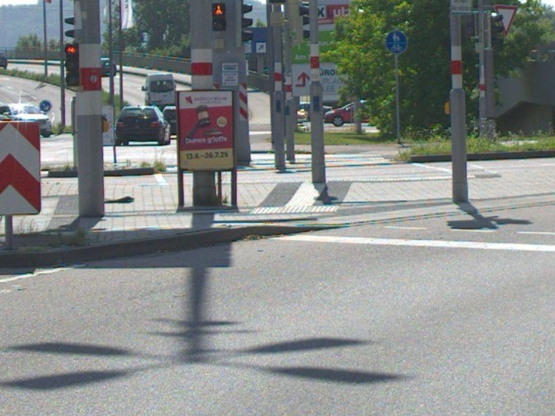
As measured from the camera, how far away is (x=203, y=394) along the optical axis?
12.2 metres

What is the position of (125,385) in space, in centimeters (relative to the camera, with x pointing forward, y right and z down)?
(1263, -78, 91)

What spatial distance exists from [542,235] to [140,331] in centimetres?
799

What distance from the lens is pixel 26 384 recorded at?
1281 centimetres

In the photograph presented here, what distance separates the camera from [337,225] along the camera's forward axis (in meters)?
23.9

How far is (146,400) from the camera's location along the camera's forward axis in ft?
39.6

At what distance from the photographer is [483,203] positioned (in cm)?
2638

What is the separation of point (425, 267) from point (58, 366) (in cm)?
650

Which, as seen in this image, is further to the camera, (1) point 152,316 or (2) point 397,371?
(1) point 152,316

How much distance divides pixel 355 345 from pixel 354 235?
836cm

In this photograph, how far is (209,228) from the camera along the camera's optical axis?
77.2 ft

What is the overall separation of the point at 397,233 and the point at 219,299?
6.14m

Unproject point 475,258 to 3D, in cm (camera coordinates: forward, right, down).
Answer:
(2032, 163, 42)

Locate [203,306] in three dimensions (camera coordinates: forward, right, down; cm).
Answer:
(1662, -51, 66)

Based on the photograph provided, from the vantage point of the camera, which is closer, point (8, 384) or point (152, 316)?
point (8, 384)

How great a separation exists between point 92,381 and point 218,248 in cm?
891

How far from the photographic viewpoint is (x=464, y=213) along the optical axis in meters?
25.3

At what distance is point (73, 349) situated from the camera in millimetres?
14260

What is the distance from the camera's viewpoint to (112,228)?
2417 cm

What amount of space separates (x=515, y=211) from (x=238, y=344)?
37.4ft
